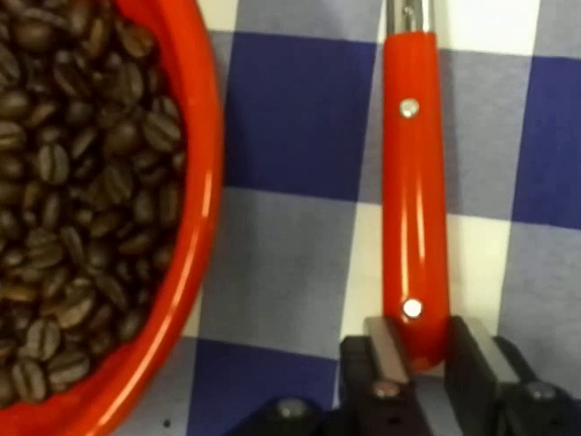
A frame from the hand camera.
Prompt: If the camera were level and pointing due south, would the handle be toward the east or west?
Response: west

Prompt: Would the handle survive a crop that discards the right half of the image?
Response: no

